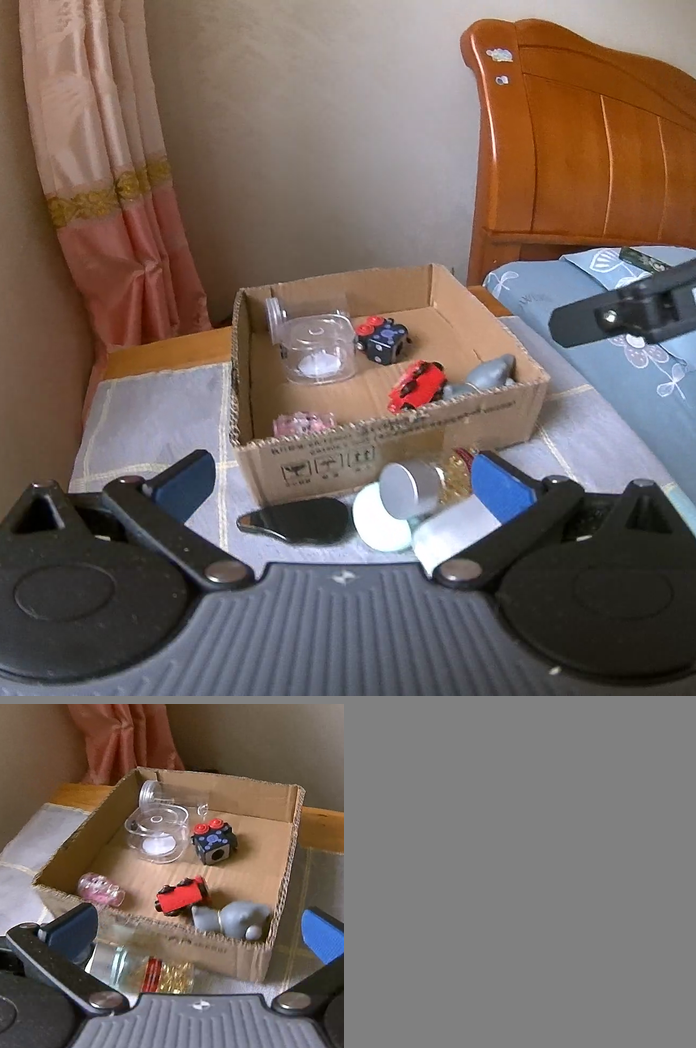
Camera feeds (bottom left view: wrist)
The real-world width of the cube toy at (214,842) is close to 5.3 cm.
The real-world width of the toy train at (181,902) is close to 2.6 cm.
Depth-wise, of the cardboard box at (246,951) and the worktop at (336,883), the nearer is the cardboard box.
